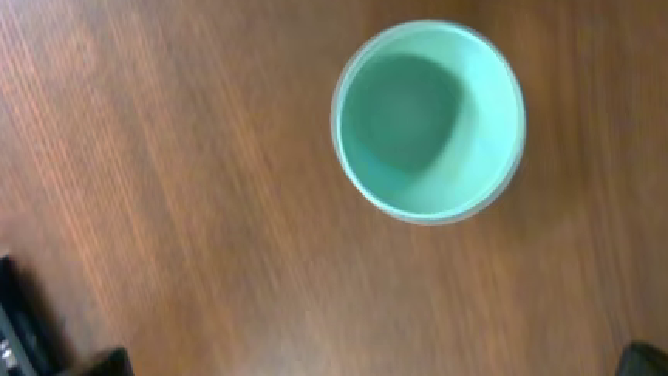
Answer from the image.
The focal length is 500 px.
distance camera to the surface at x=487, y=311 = 0.30 metres
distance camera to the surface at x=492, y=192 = 0.21 metres
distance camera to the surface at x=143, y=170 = 0.28 metres
